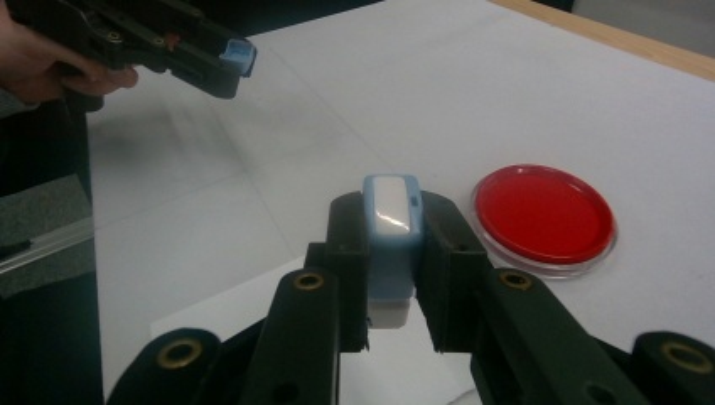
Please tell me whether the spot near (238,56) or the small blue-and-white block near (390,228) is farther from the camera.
the spot near (238,56)
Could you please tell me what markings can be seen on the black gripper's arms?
Round brass-coloured rings
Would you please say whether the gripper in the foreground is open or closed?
The gripper is closed around an object.
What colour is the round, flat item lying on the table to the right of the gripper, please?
The round, flat item is red.
